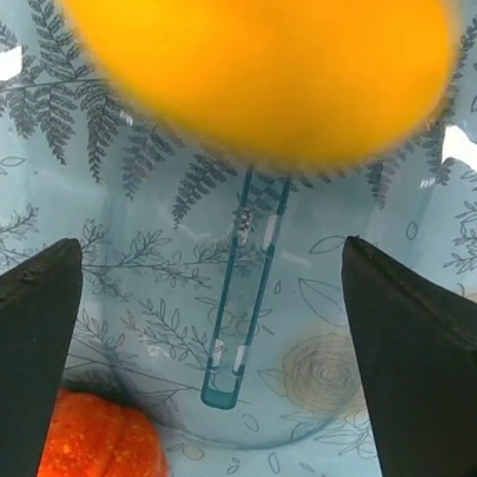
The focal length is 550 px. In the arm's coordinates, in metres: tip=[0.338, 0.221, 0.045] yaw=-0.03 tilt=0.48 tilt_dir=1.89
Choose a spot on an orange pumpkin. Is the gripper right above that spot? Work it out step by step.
Orange pumpkin: pixel (103, 459)
Going straight down, the gripper lands at: (228, 202)
Gap right in the image: about -0.038 m
Gap up in the image: about -0.089 m
Image right, in the arm's axes = (cos(yaw), sin(yaw)) = (cos(-0.03), sin(-0.03)) = (1.000, -0.030)
Image up, in the arm's axes = (-sin(yaw), cos(yaw)) = (0.030, 1.000)
Move = gap right * image right + gap up * image up = -0.038 * (1.000, -0.030) + (-0.089) * (0.030, 1.000) = (-0.041, -0.088) m
Target = tip + move = (0.338, 0.221) + (-0.041, -0.088) = (0.297, 0.133) m
Length of the move = sqrt((-0.041)^2 + (-0.088)^2) = 0.097 m
Lined up (within 0.02 m)? 0.097 >= 0.02, so no
